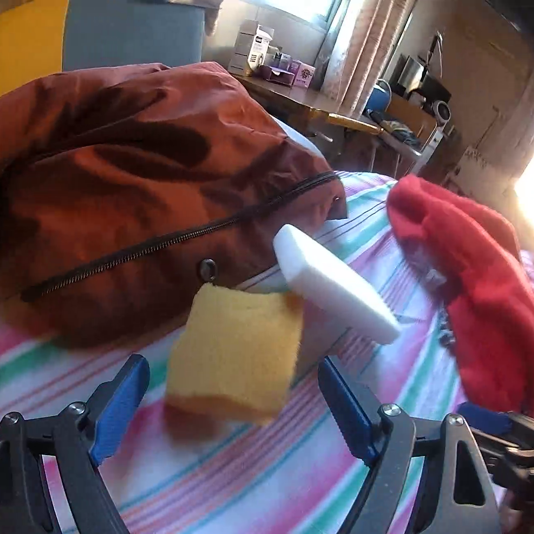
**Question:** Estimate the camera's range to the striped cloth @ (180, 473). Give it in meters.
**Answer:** 0.100 m.

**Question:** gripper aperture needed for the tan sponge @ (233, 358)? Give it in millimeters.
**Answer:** 54 mm.

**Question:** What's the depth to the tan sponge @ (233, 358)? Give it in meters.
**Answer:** 0.106 m.

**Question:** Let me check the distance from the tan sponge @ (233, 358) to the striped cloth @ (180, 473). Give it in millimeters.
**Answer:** 70 mm.

